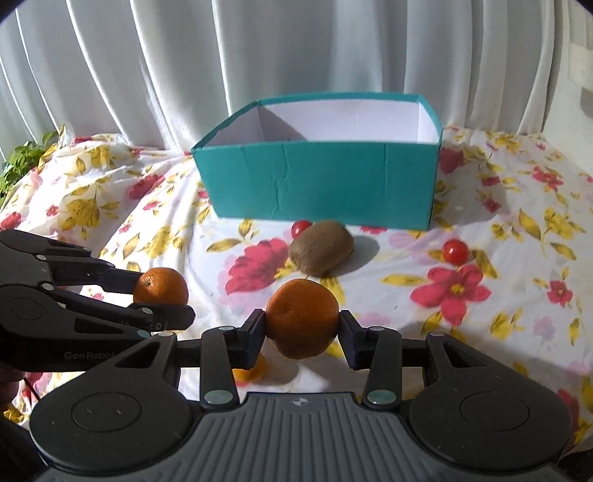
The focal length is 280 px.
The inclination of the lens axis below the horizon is 43°.
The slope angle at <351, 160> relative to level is 90°.
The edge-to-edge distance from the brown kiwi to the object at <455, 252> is 9.3 cm.
